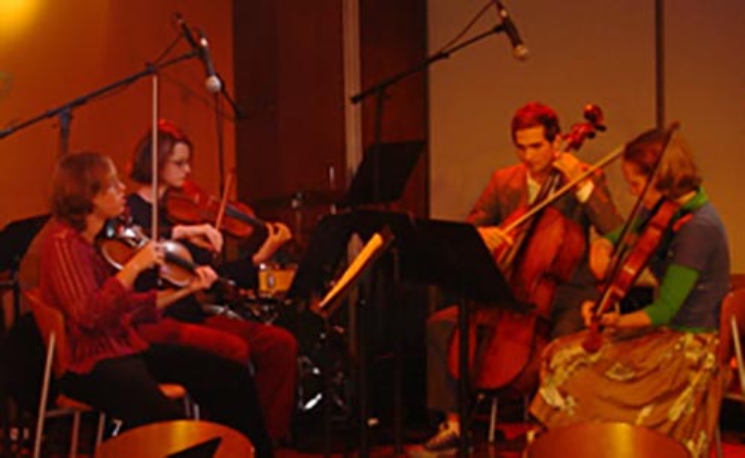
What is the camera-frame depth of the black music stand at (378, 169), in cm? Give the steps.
Edges: (341, 204), (425, 142)
Actual size across the view ≈ 38.5 cm
Size in pixels = sqrt((425 - 341)^2 + (204 - 142)^2) = 104 px
Focal length ≈ 1900 px
Depth = focal length * actual size / size in pixels = 1900 * 38.5 / 104 = 703.4 cm
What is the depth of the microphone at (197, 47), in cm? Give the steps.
Edges: (179, 12), (218, 92)
Actual size across the view ≈ 31.2 cm
Size in pixels = sqrt((218 - 179)^2 + (92 - 12)^2) = 89 px
Depth = focal length * actual size / size in pixels = 1900 * 31.2 / 89 = 666.1 cm
